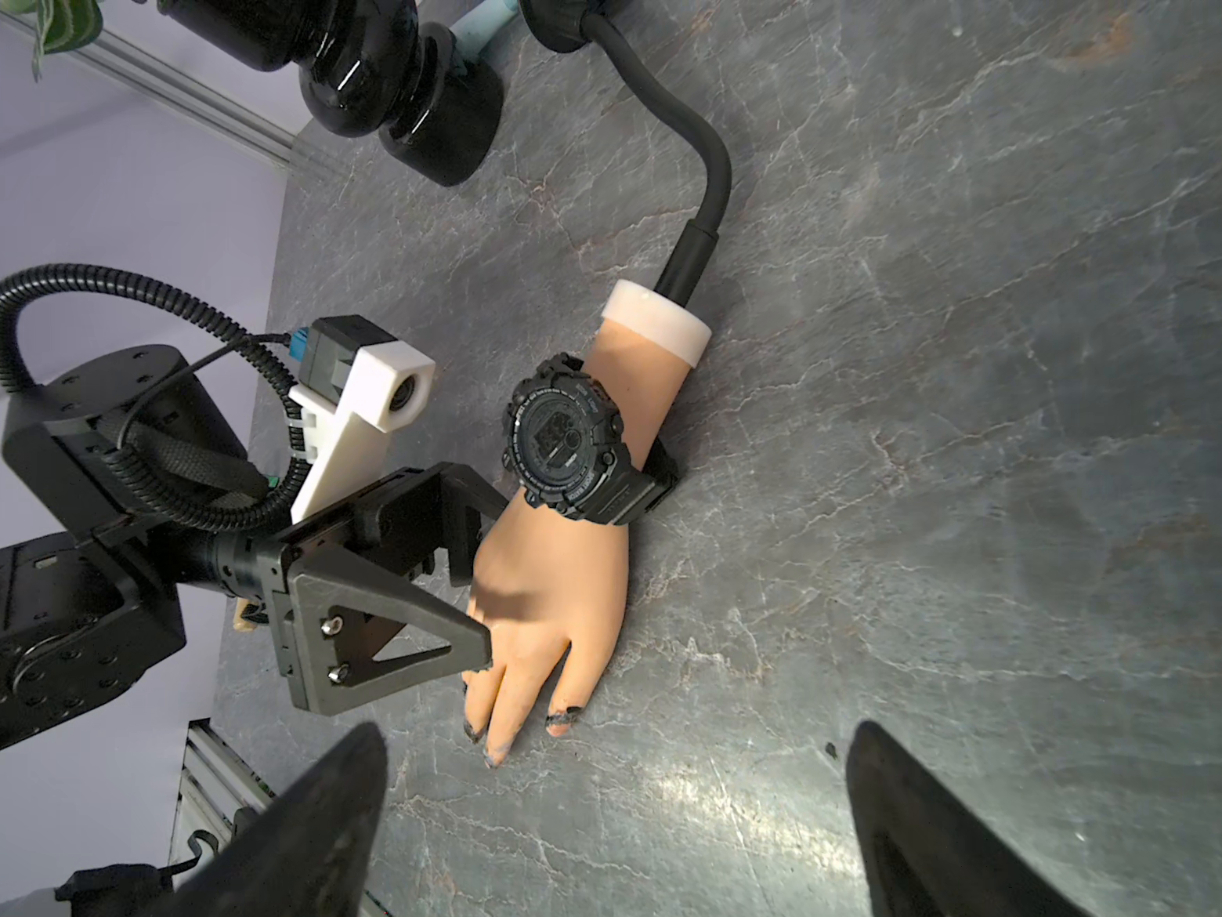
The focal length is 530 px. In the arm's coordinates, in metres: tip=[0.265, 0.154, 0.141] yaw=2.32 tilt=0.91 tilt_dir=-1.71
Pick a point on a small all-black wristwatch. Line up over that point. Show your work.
Small all-black wristwatch: at (564, 443)
Where the gripper would land: (841, 663)
Gap right in the picture ≈ -0.076 m
Gap up in the picture ≈ 0.076 m
Picture right, in the arm's axes = (cos(yaw), sin(yaw)) = (cos(2.32), sin(2.32)) = (-0.681, 0.732)
Picture up, in the arm's axes = (-sin(yaw), cos(yaw)) = (-0.732, -0.681)
Move = gap right × picture right + gap up × picture up = -0.076 × (-0.681, 0.732) + 0.076 × (-0.732, -0.681) = (-0.004, -0.107) m
New position = tip + move = (0.265, 0.154) + (-0.004, -0.107) = (0.261, 0.047) m
Length of the move = √((-0.004)² + (-0.107)²) = 0.107 m
Lined up before the move (within 0.02 m)? 0.107 ≥ 0.02, so no
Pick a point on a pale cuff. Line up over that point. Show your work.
Pale cuff: at (657, 321)
Where the gripper would land: (841, 663)
Gap right in the picture ≈ -0.052 m
Gap up in the picture ≈ 0.128 m
Picture right, in the arm's axes = (cos(yaw), sin(yaw)) = (cos(2.32), sin(2.32)) = (-0.681, 0.732)
Picture up, in the arm's axes = (-sin(yaw), cos(yaw)) = (-0.732, -0.681)
Move = gap right × picture right + gap up × picture up = -0.052 × (-0.681, 0.732) + 0.128 × (-0.732, -0.681) = (-0.058, -0.125) m
New position = tip + move = (0.265, 0.154) + (-0.058, -0.125) = (0.207, 0.029) m
Length of the move = √((-0.058)² + (-0.125)²) = 0.138 m
Lined up before the move (within 0.02 m)? 0.138 ≥ 0.02, so no
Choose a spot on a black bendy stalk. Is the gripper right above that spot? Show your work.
Black bendy stalk: at (716, 190)
Where the gripper would land: (841, 663)
Gap right in the picture ≈ -0.034 m
Gap up in the picture ≈ 0.191 m
Picture right, in the arm's axes = (cos(yaw), sin(yaw)) = (cos(2.32), sin(2.32)) = (-0.681, 0.732)
Picture up, in the arm's axes = (-sin(yaw), cos(yaw)) = (-0.732, -0.681)
Move = gap right × picture right + gap up × picture up = -0.034 × (-0.681, 0.732) + 0.191 × (-0.732, -0.681) = (-0.117, -0.155) m
New position = tip + move = (0.265, 0.154) + (-0.117, -0.155) = (0.148, -0.001) m
Length of the move = √((-0.117)² + (-0.155)²) = 0.194 m
Lined up (within 0.02 m)? 0.194 ≥ 0.02, so no
